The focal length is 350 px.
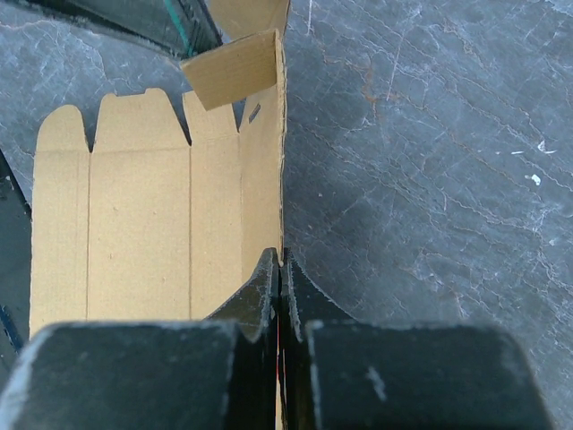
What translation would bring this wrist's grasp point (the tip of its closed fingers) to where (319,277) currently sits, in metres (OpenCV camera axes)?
(0.028, 0.028, 0.116)

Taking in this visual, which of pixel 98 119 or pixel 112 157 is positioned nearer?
pixel 112 157

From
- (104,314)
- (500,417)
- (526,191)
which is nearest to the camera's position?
(500,417)

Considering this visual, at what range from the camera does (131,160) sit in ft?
0.95

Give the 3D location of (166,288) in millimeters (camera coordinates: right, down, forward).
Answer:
(-92, 57, 273)

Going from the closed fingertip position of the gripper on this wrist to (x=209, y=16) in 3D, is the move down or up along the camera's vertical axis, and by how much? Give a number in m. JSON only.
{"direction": "up", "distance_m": 0.095}

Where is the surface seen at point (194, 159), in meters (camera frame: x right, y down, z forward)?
(-0.073, -0.046, 0.282)

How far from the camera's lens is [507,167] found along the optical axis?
255 mm

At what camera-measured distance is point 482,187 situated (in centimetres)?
25.6

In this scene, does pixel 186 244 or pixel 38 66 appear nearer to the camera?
pixel 186 244

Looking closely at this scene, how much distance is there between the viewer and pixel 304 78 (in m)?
0.29

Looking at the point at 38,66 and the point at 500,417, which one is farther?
the point at 38,66

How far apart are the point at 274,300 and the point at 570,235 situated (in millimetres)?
250

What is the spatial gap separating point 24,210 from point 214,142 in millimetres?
191

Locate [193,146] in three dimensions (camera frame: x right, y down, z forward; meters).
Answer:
(-0.074, -0.056, 0.283)

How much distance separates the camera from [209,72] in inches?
5.40

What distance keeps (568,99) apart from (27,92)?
466 millimetres

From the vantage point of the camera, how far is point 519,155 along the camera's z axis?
0.835 feet

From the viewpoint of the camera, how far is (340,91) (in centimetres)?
28.4

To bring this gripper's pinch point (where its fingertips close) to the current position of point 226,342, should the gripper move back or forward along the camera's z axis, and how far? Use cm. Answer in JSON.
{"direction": "back", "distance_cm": 11.4}

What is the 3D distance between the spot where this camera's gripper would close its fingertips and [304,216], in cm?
12.7

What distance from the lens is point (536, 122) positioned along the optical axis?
256 millimetres

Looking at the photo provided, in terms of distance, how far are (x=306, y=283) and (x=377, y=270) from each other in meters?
0.17

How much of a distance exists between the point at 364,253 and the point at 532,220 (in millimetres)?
120

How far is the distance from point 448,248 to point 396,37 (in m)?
0.17

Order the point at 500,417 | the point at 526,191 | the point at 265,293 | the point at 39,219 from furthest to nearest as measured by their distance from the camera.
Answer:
the point at 39,219 → the point at 526,191 → the point at 265,293 → the point at 500,417

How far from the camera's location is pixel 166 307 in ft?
0.89
